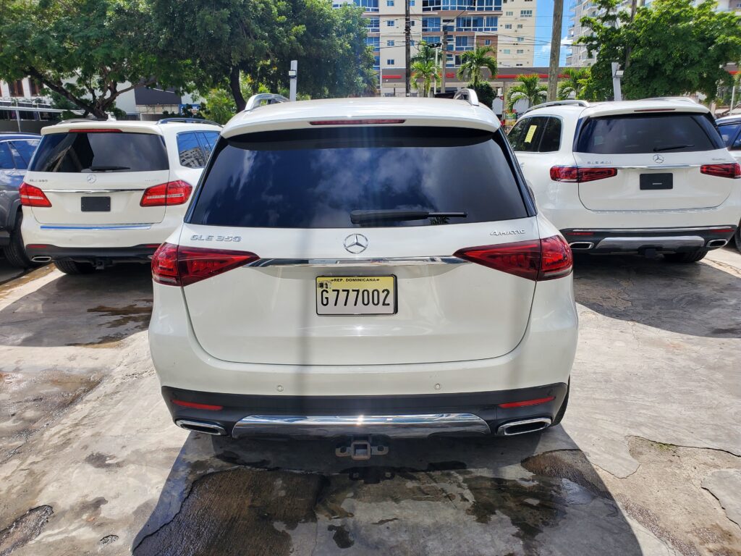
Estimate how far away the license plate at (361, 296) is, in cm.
217.0
